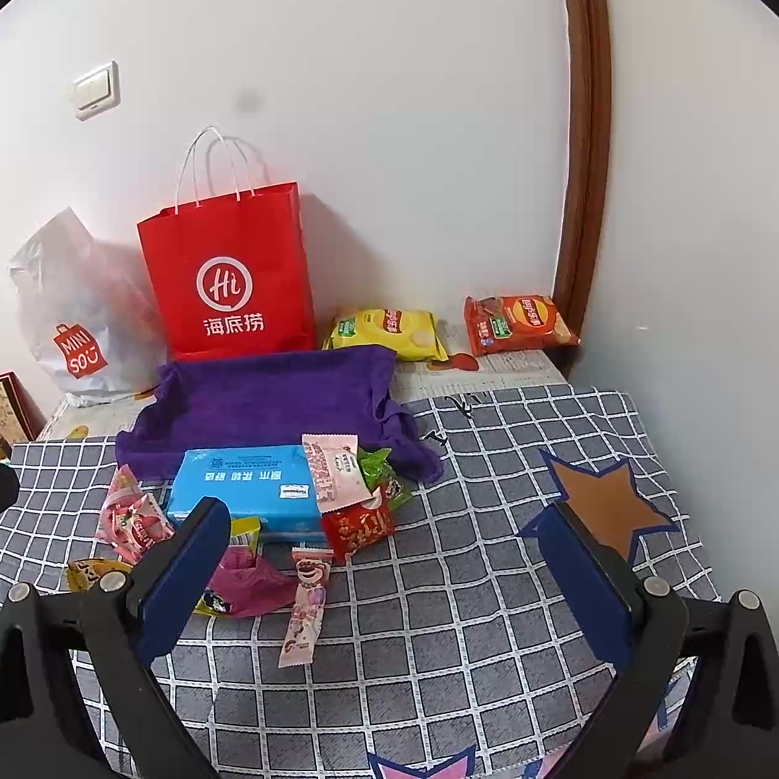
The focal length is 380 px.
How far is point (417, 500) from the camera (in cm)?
38.4
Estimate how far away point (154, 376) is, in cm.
54.8
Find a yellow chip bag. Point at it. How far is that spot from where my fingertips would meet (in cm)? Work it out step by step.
Where the fingertips would meet: pixel (387, 501), depth ≈ 12.9 cm
Yellow chip bag: pixel (408, 333), depth ≈ 59.1 cm
Ahead = object depth - fingertip depth = 59.1 - 12.9 = 46.2 cm
Right of the fingertips ≈ 3.6 cm
Down from the fingertips ≈ -13.4 cm
Total distance = √(ahead² + right² + down²) = √(46.2² + 3.6² + (-13.4)²) = 48.2 cm
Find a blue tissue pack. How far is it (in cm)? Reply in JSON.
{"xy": [267, 484], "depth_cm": 33.3}
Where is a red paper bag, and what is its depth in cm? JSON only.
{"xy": [226, 263], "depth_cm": 46.8}
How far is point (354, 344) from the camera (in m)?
0.566
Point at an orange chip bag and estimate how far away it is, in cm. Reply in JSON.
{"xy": [500, 322], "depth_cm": 61.1}
